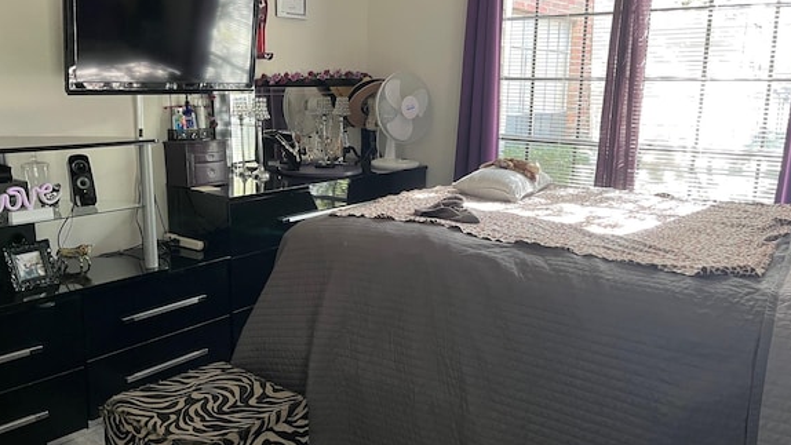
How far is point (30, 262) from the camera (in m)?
2.572
